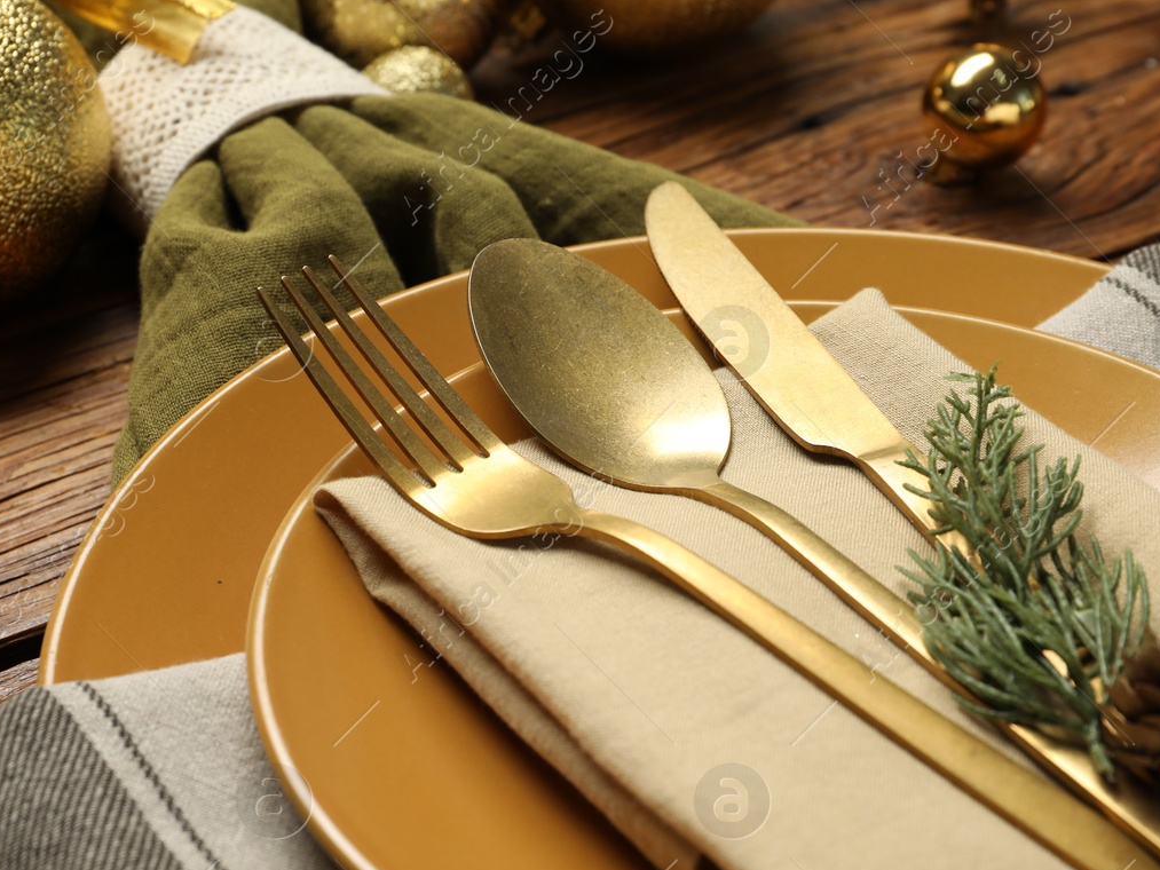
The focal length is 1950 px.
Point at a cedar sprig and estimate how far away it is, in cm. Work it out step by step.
Position in the image: (1022, 572)
Edge pixels: (952, 378), (1105, 774)
Span in the image = √((1105 - 952)² + (774 - 378)²) = 425 px
Physical span ≈ 6.6 cm
Depth = focal length × physical span / span in the image = 1950 × 6.6 / 425 = 30.3 cm
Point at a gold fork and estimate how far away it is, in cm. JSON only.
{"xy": [543, 501], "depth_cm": 32.6}
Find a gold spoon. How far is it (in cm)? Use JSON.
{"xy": [687, 442], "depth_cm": 34.5}
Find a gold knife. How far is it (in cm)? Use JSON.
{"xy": [876, 451], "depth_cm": 33.9}
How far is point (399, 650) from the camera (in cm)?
31.7
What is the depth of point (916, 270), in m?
0.411
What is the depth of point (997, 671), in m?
0.289
